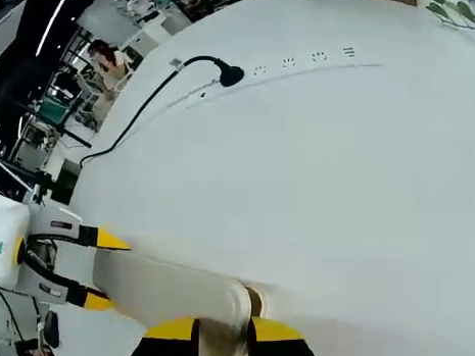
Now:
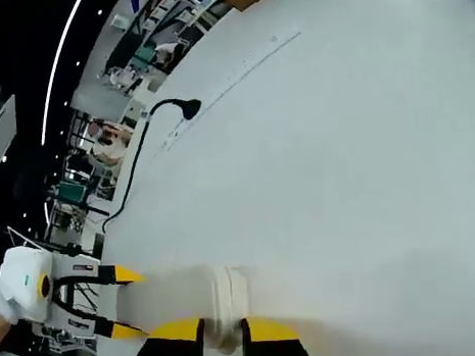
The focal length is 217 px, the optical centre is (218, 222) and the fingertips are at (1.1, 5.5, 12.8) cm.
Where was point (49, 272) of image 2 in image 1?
[25, 233]
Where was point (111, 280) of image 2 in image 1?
[92, 243]
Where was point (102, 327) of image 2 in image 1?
[75, 295]
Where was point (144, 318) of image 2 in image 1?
[126, 293]
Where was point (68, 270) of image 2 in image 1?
[45, 227]
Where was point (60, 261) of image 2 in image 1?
[38, 217]
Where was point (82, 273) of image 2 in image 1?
[60, 232]
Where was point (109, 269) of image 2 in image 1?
[92, 232]
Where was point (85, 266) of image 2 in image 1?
[64, 224]
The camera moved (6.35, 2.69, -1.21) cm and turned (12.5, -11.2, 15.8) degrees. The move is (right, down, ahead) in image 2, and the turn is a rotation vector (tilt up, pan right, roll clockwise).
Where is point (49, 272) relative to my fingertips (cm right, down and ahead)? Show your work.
In image 1: (25, 233)
Lens distortion: too large to triangulate
Estimated depth ≈ 17.4 cm
Right of the camera ≈ -18.1 cm
Down from the camera ≈ 5.4 cm
From the fingertips = (right, down, depth) - fingertips = (-18.1, 5.4, 17.4) - (1.1, 5.5, 12.8) = (-19.2, -0.1, 4.6) cm
Would the fingertips close on that exact spot? no
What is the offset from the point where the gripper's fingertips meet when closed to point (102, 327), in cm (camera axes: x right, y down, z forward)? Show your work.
In image 1: (75, 295)
Lens distortion: too large to triangulate
Estimated depth ≈ 20.9 cm
Right of the camera ≈ -13.9 cm
Down from the camera ≈ 12.6 cm
From the fingertips = (right, down, depth) - fingertips = (-13.9, 12.6, 20.9) - (1.1, 5.5, 12.8) = (-15.0, 7.1, 8.1) cm
Would the fingertips close on that exact spot? no
